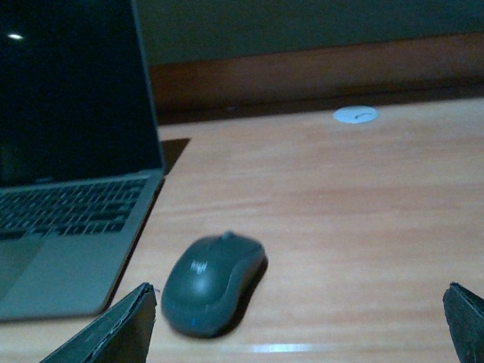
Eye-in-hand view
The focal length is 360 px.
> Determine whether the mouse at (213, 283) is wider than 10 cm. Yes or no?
No.
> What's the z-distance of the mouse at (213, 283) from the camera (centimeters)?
That's 23.3 cm.
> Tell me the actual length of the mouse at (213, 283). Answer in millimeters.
I make the mouse at (213, 283) about 84 mm.
